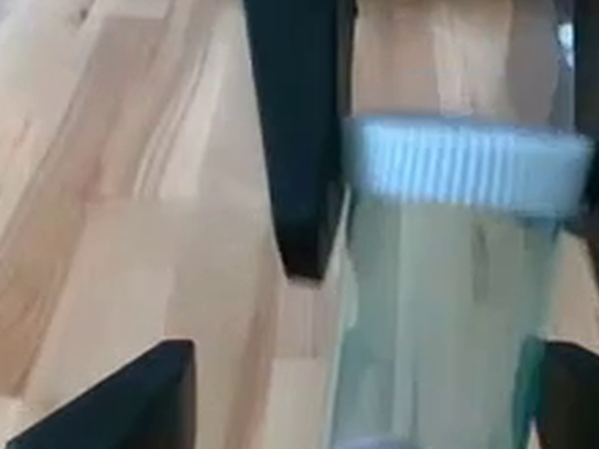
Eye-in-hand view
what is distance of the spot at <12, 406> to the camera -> Around 0.324 m.
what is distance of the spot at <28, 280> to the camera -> Around 0.373 m.
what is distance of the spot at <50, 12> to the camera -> Around 0.548 m.
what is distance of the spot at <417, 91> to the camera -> Around 0.504 m.
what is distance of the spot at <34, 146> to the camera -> Around 0.442 m.
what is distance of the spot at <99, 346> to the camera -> Around 0.349 m.
